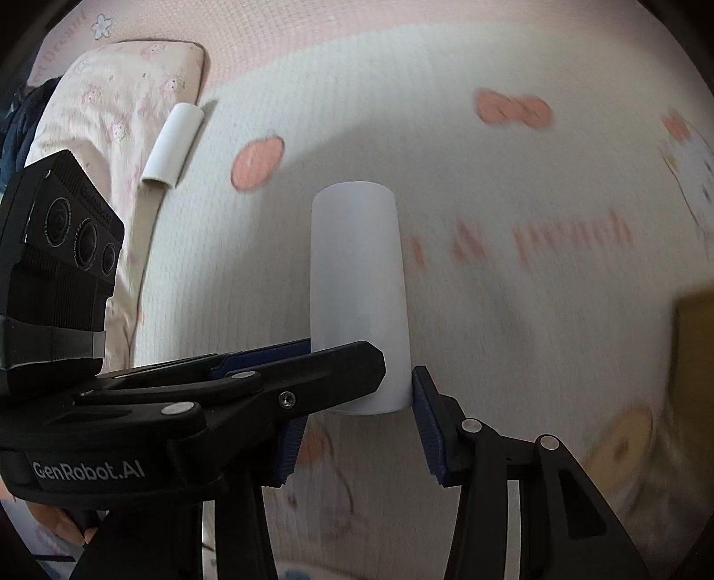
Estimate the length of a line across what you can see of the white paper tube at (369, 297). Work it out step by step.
Real size: about 4.2 cm
Edge pixels: (310, 302), (405, 294)
Apparent size = sqrt((405 - 310)^2 + (302 - 294)^2) = 95 px
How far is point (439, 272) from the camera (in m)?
0.138
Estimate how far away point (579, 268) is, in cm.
11.0
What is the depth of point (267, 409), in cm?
6.9
